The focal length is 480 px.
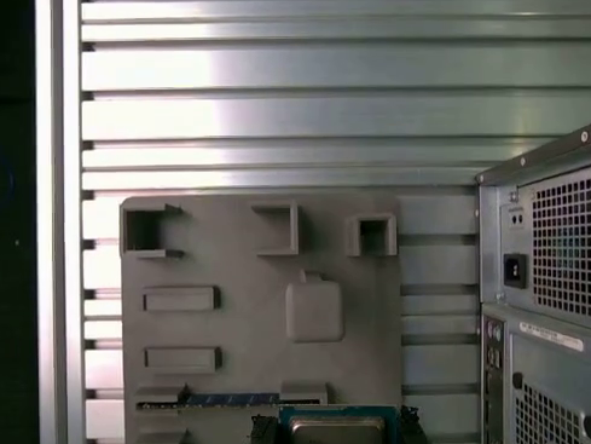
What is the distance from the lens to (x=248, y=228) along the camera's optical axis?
1.236 feet

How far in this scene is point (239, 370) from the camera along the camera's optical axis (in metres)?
0.369

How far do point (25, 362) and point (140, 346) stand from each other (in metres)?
1.055

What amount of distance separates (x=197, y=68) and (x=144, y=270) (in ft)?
0.548

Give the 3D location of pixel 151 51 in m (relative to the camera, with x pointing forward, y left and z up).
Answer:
(0.395, 0.116, 0.137)

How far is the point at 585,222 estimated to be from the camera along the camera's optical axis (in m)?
0.250

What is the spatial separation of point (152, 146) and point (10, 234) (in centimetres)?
106.1

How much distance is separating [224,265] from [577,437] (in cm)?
25.7

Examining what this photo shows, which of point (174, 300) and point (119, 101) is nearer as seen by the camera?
point (174, 300)

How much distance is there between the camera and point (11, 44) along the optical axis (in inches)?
49.95

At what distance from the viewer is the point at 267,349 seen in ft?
1.214

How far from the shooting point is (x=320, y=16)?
393mm

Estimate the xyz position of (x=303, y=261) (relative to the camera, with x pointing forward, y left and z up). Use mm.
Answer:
(374, -7, -31)

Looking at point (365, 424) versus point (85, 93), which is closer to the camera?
point (365, 424)

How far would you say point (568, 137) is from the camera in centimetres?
24.2

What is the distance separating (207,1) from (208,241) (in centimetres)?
19.4

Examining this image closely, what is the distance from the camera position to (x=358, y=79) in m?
0.389

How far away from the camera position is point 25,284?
1235 mm

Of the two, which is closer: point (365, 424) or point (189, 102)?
point (365, 424)

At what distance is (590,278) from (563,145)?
0.235 ft

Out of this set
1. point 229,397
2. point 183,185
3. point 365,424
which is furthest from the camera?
point 183,185

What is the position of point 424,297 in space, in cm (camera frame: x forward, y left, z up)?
(37.6, -10.3, -6.0)

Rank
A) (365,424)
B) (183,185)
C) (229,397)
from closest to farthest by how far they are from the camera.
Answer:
1. (365,424)
2. (229,397)
3. (183,185)
